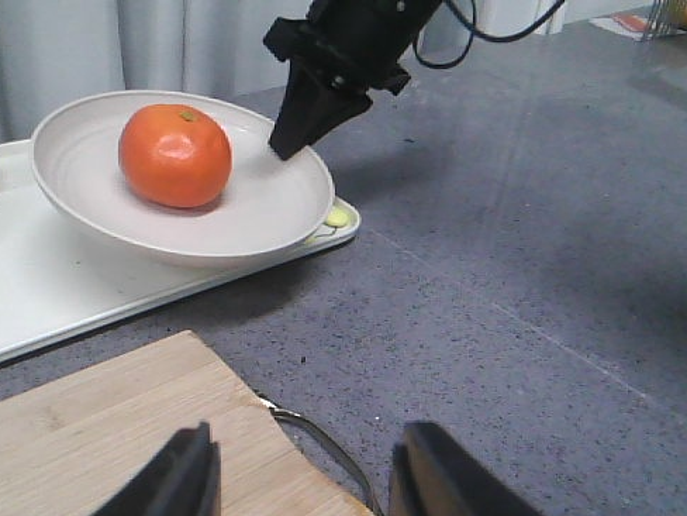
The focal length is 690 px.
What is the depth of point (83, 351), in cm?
42.3
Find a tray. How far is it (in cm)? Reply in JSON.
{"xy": [26, 282], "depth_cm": 46.8}
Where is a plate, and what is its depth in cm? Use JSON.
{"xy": [275, 200], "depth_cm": 49.6}
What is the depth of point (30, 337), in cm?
40.7
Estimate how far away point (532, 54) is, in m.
1.026
